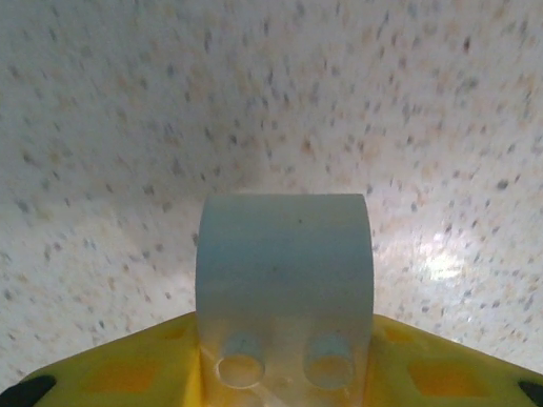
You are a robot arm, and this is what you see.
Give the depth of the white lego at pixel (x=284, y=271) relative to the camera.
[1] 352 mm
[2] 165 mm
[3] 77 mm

[3] 77 mm

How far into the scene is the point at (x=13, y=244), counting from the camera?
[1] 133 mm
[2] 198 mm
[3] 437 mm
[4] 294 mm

[1] 133 mm

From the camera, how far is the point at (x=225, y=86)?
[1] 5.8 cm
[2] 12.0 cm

[2] 12.0 cm

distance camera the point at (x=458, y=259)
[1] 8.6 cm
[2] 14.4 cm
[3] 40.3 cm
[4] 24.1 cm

[2] 14.4 cm

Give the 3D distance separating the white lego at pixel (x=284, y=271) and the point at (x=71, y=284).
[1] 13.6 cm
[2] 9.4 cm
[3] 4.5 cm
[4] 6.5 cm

[2] 9.4 cm

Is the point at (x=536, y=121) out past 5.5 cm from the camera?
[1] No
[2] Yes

[2] Yes

